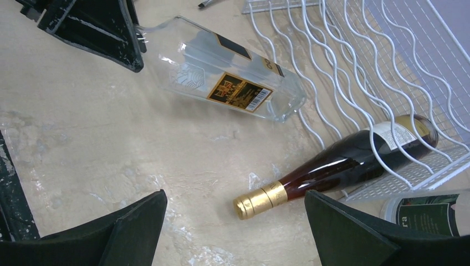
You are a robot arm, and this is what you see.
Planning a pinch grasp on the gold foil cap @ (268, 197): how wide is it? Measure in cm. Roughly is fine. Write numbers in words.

Three centimetres.

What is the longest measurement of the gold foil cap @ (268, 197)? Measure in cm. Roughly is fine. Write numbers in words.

Six centimetres.

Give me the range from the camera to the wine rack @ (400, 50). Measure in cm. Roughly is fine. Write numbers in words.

Forty centimetres.

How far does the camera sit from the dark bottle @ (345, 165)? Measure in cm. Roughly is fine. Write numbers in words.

Thirty-two centimetres.

